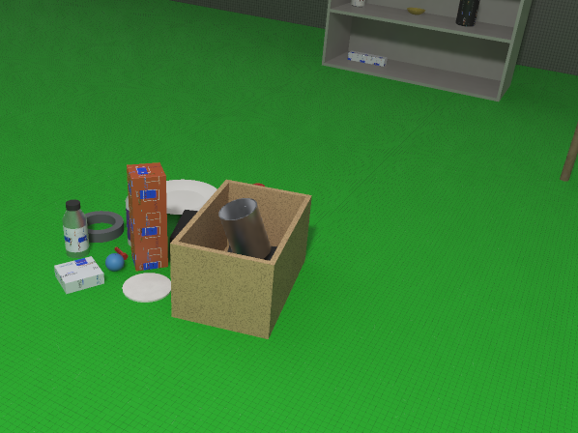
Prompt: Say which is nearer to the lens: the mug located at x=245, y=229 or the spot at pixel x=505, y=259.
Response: the mug located at x=245, y=229

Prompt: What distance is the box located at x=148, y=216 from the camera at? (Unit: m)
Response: 1.29 metres

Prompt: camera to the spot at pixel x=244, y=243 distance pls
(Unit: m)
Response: 1.25 metres

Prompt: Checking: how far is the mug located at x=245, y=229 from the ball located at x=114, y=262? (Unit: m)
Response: 0.30 metres

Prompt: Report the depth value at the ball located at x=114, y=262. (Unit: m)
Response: 1.32 metres

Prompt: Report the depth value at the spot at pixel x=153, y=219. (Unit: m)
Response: 1.30 metres

